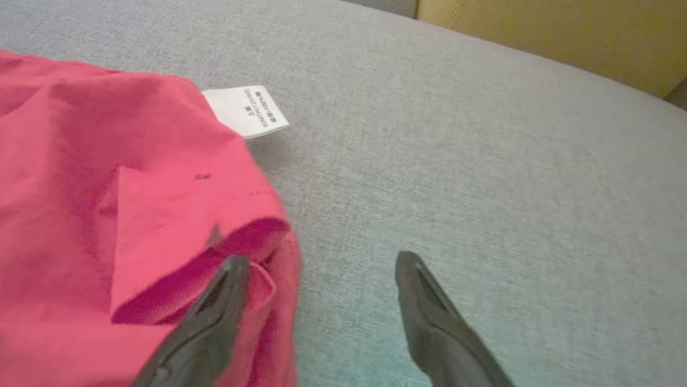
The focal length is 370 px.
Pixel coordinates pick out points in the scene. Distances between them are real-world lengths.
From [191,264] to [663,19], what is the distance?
499 millimetres

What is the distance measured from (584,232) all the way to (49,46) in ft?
0.967

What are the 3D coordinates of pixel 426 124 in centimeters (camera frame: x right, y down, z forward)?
(4.5, -3.7, 21.2)

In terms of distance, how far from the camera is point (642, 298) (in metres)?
0.170

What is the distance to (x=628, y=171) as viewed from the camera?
0.232 meters

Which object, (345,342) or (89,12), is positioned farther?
(89,12)

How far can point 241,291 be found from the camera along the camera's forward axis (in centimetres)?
8.9

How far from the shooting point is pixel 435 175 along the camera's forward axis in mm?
187

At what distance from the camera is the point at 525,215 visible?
185mm

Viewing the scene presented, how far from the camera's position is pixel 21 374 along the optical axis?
0.084 meters

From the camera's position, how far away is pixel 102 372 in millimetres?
85

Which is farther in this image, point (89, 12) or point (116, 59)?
point (89, 12)

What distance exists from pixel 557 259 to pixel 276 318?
0.134m

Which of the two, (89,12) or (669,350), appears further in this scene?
(89,12)

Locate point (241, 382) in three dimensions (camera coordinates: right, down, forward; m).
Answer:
(-0.029, 0.053, 0.096)

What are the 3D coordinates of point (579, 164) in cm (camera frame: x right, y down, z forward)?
(13.6, -1.6, 22.3)

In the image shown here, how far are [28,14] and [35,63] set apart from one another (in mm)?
77

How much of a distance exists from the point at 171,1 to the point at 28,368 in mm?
240

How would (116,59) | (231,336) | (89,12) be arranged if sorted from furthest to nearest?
(89,12) → (116,59) → (231,336)

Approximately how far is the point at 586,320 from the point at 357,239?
103 millimetres

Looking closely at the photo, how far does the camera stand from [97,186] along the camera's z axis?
13.0cm

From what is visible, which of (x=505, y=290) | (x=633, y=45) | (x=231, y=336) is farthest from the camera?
(x=633, y=45)

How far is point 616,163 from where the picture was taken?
234 millimetres
